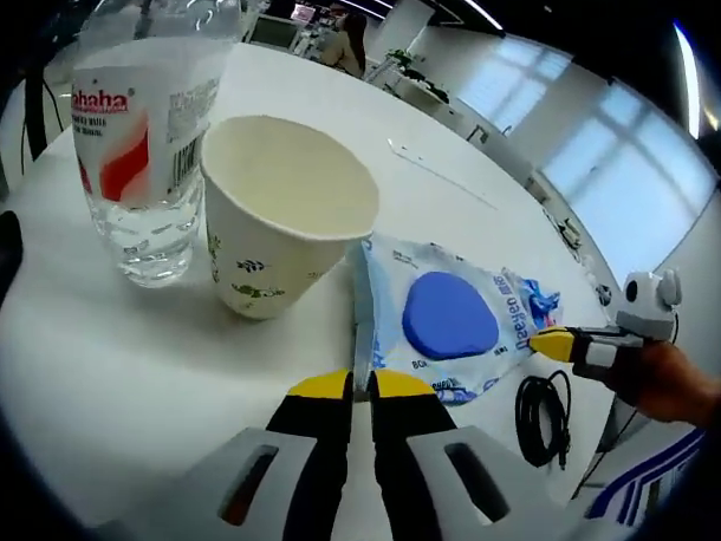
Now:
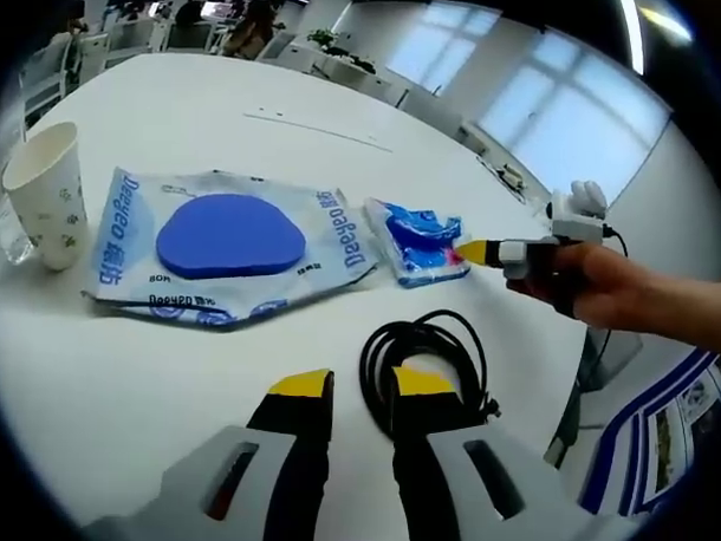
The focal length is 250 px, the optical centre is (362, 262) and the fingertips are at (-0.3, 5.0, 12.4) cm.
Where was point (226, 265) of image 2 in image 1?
[463, 348]
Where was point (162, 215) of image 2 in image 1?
[401, 289]
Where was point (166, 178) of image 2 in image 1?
[392, 242]
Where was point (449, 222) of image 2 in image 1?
[553, 296]
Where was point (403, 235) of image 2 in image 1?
[534, 309]
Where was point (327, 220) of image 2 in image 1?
[506, 307]
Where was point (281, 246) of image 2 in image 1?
[487, 331]
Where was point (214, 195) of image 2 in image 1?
[435, 272]
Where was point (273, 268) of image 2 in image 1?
[483, 350]
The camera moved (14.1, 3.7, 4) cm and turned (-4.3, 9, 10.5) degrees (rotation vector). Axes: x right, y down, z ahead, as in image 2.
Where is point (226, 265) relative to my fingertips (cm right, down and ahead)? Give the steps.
Match in image 1: (463, 348)
Lens distortion: too large to triangulate
Estimated depth: about 13.9 cm
Right of the camera: about -8.4 cm
Down from the camera: about 0.2 cm
From the fingertips = (right, down, depth) - fingertips = (-8.4, 0.2, 13.9) - (-0.3, 5.0, 12.4) = (-8.1, -4.8, 1.5) cm
Between the fingers? no
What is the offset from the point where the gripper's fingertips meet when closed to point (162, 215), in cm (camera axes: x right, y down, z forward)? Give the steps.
Match in image 1: (401, 289)
Lens distortion: too large to triangulate
Estimated depth: about 13.4 cm
Right of the camera: about -14.3 cm
Down from the camera: about -3.3 cm
From the fingertips = (right, down, depth) - fingertips = (-14.3, -3.3, 13.4) - (-0.3, 5.0, 12.4) = (-14.0, -8.3, 1.0) cm
Between the fingers? no
